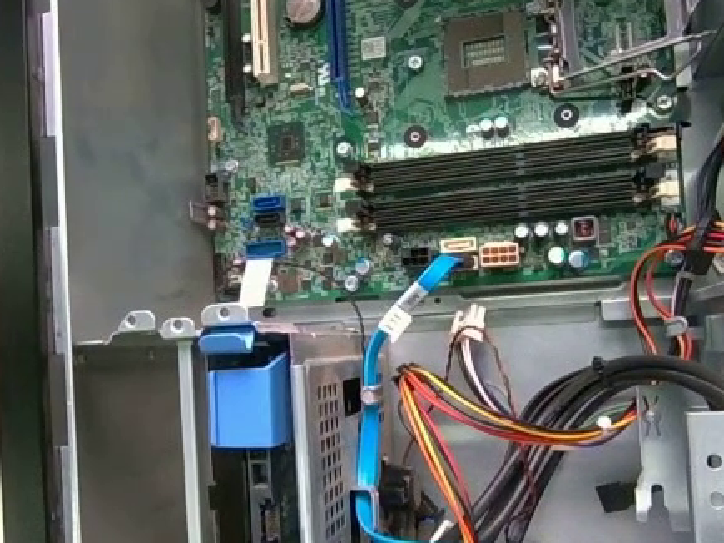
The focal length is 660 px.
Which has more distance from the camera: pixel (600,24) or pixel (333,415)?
It would be pixel (600,24).

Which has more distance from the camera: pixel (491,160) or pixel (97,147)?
It would be pixel (491,160).

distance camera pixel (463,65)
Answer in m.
I'd say 0.352 meters.

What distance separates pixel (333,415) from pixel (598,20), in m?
The distance is about 0.234 meters.

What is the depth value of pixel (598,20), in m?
The camera is 0.337 meters from pixel (598,20).

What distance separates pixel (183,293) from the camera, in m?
It's about 0.351 meters away.

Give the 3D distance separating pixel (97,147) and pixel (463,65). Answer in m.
Straight line: 0.187 meters.

